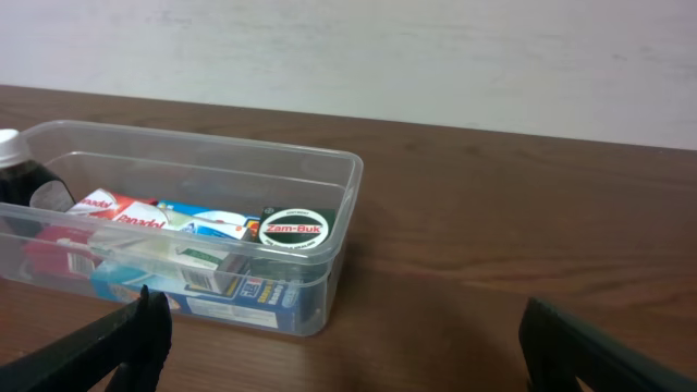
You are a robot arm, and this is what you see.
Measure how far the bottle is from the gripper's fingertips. 13.4 in.
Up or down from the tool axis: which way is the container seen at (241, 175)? Down.
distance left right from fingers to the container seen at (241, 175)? Left 4.1 in.
